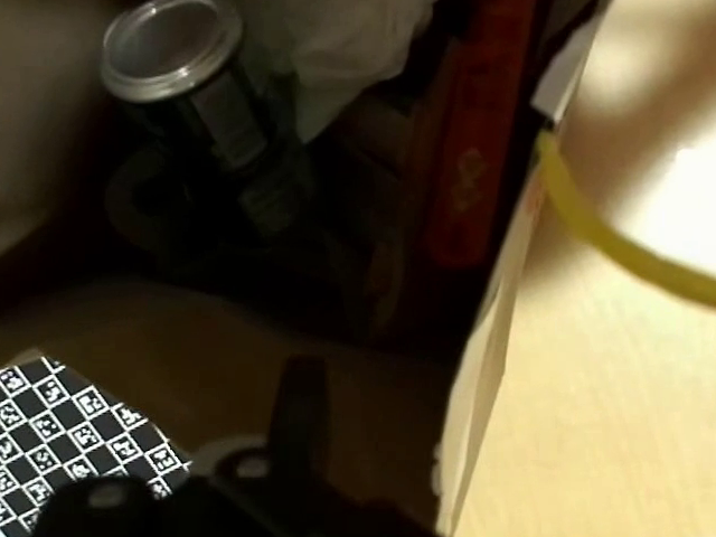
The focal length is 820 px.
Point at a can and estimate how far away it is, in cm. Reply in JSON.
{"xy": [175, 74], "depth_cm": 28.7}
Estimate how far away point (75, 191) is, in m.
0.328
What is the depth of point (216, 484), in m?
0.113
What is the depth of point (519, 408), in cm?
58.7
